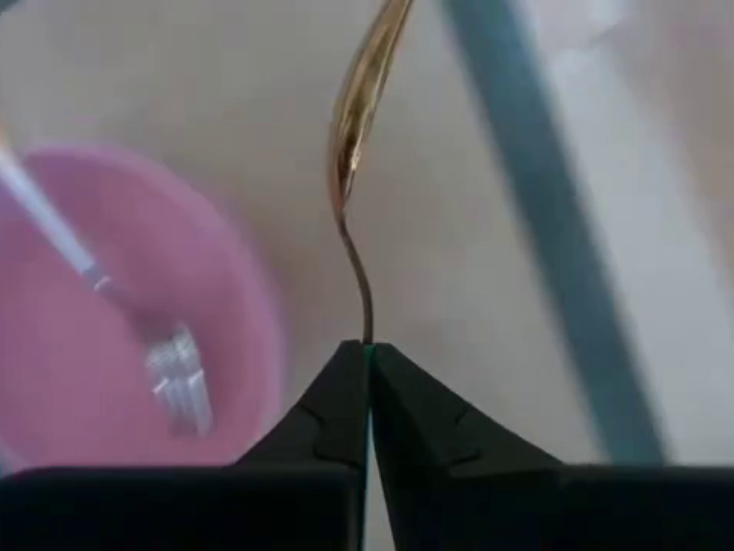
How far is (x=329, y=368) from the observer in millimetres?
91

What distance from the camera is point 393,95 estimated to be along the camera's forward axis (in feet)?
0.62

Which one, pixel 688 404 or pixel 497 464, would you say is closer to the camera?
pixel 497 464

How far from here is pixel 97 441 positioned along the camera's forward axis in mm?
219

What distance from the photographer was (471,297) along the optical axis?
0.651 feet

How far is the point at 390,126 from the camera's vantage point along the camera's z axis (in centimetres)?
19.0

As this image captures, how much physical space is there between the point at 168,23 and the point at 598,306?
7.83 inches

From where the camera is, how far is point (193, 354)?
22.0 cm

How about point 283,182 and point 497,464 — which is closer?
point 497,464

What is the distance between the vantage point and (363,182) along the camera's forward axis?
0.642 ft

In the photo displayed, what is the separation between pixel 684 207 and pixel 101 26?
0.23m

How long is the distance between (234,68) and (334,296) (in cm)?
9.9

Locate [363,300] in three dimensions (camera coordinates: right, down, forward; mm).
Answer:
(-2, 10, 205)

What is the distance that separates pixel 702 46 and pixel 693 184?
0.144 ft

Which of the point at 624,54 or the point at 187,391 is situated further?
the point at 187,391

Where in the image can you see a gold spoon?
(355,143)

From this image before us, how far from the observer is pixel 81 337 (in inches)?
8.85

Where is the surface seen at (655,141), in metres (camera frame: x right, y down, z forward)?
(0.097, -0.045, 0.179)
